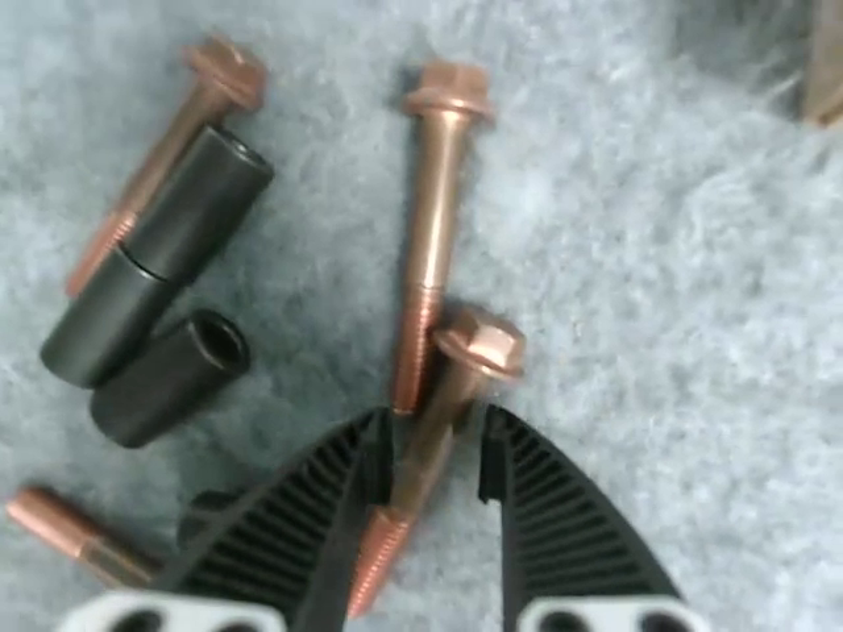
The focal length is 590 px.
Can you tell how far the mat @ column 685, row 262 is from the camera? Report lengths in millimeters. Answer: about 118 mm
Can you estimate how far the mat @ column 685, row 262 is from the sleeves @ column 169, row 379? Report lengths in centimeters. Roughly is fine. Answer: about 11 cm
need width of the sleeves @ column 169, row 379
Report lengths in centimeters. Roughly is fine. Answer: about 2 cm
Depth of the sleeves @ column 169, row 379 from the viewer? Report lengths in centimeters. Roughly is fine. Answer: about 13 cm
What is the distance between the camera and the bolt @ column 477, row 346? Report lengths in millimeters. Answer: about 117 mm
